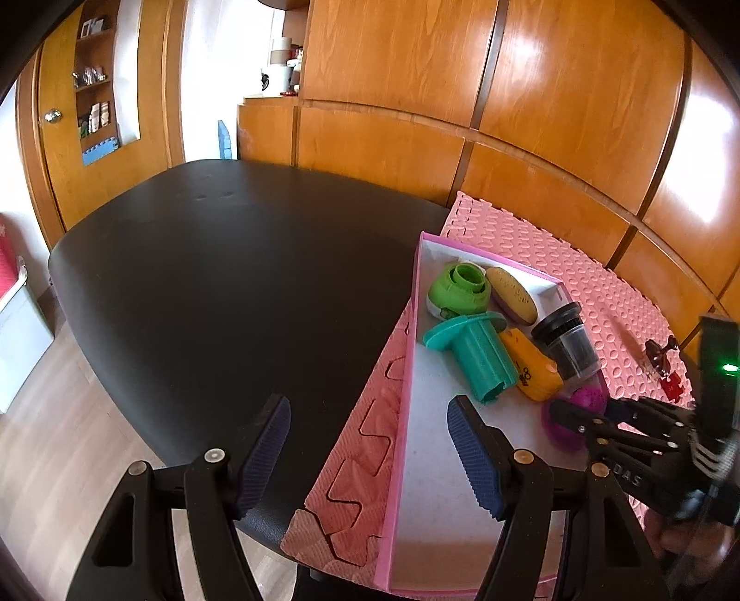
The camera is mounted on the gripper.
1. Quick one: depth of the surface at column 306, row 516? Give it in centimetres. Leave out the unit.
12.9
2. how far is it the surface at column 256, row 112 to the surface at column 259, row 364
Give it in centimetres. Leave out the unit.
70.5
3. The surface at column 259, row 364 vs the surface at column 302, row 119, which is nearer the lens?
surface at column 259, row 364
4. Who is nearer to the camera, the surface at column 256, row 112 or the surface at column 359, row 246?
surface at column 359, row 246
